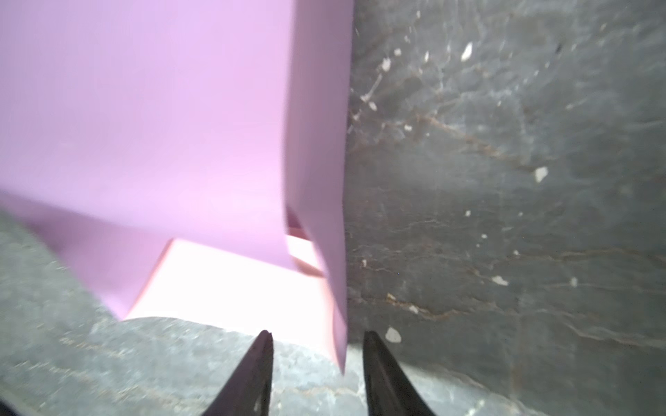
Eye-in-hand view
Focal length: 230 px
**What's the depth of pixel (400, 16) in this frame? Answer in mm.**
Around 119 millimetres.

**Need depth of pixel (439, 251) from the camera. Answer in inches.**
Around 4.5 inches.

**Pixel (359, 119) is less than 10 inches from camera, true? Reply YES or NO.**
YES.

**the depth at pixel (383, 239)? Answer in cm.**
Around 12.1 centimetres.

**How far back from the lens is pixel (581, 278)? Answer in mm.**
Around 99 millimetres.

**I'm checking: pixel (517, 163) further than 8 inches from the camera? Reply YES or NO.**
NO.

